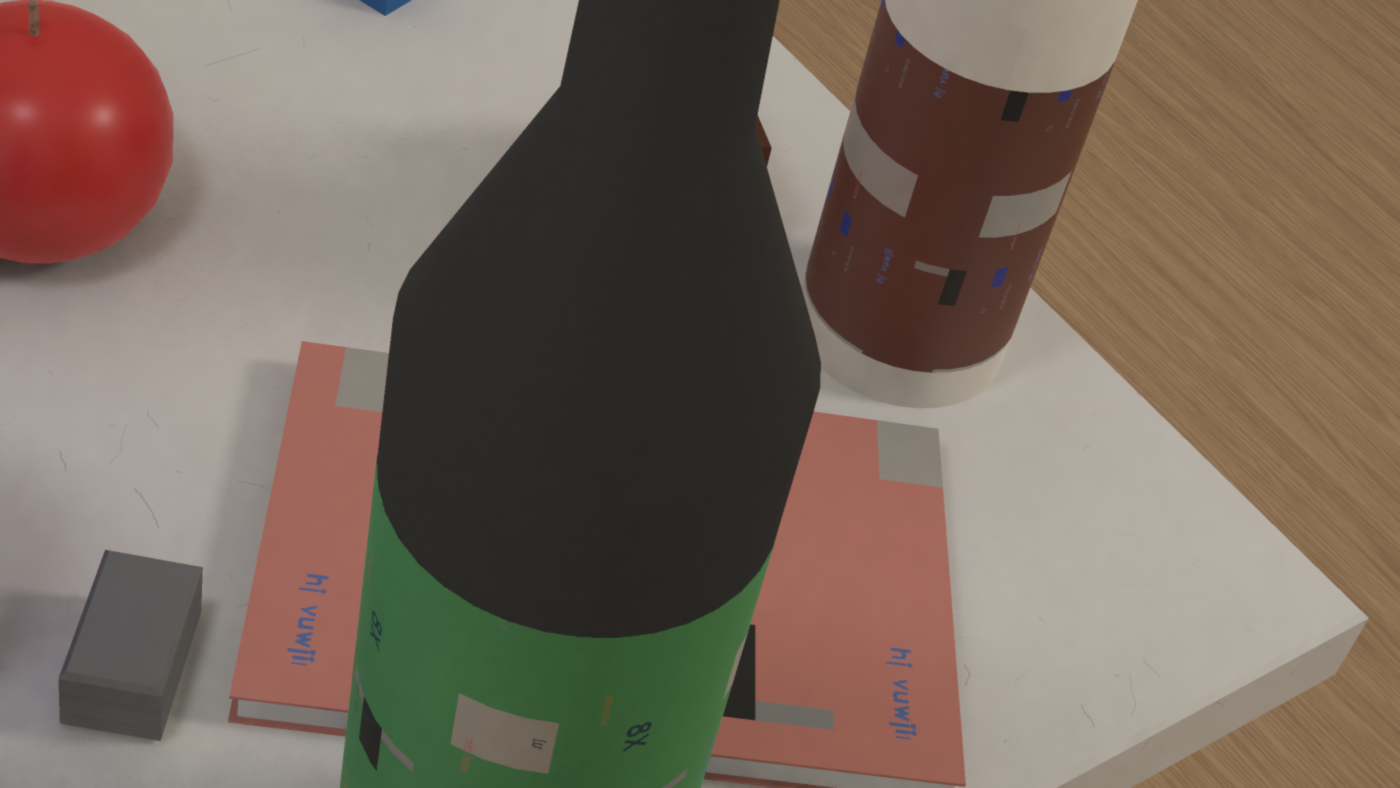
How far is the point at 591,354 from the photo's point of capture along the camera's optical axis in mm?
369

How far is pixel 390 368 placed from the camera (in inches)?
15.76

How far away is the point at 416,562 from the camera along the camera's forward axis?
1.341 ft

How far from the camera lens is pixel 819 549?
0.617 m

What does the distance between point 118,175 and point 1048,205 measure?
0.254 metres

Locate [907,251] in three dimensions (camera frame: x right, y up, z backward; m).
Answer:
(0.057, 0.039, -0.638)

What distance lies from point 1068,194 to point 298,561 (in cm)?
147.3

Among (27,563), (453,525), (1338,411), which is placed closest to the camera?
(453,525)

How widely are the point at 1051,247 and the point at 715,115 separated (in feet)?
5.253

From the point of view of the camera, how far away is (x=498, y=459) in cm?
37.8

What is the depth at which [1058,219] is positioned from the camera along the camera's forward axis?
1.953 m

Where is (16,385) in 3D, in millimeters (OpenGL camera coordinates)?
(-185, 2, -623)

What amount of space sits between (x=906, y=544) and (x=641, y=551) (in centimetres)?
24.5

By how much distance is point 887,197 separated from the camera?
63.1 centimetres

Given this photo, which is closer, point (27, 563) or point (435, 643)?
point (435, 643)

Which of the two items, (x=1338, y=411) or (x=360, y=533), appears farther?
(x=1338, y=411)

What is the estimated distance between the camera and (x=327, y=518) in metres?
0.595

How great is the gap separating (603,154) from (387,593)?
0.355ft

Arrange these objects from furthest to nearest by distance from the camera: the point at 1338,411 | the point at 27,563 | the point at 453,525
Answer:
the point at 1338,411, the point at 27,563, the point at 453,525

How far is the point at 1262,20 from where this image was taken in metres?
2.225

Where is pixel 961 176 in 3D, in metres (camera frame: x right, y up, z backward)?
(0.070, 0.058, -0.616)

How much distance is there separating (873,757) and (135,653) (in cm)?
18.1

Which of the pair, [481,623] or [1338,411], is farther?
[1338,411]
